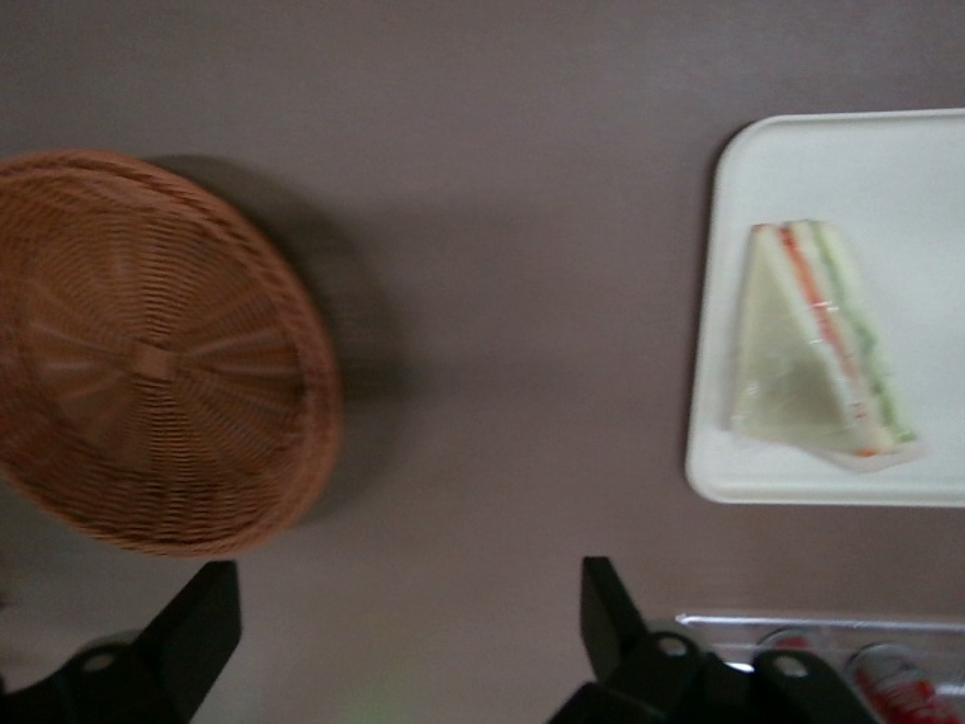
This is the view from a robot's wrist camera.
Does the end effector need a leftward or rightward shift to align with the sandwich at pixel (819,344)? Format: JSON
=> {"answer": "right"}
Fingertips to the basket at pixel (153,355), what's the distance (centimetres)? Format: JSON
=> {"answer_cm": 35.2}
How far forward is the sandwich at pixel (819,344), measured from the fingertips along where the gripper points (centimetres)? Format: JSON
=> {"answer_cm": 23.5}
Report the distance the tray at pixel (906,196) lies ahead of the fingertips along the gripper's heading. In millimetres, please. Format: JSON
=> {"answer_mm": 213}
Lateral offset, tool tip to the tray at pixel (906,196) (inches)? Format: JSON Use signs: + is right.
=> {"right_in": 10.6}
